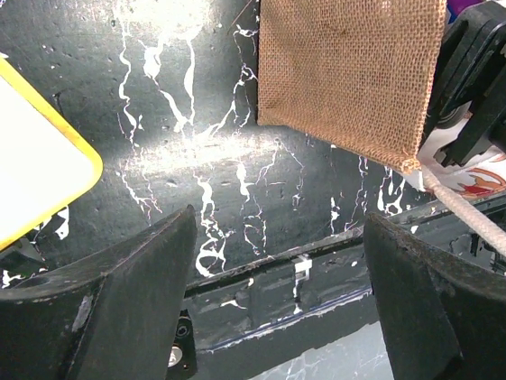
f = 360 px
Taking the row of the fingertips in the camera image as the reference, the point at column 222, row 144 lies above it.
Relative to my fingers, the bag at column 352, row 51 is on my right.
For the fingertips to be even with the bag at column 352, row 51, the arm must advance 4 in.
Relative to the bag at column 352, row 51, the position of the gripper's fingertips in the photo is lower.
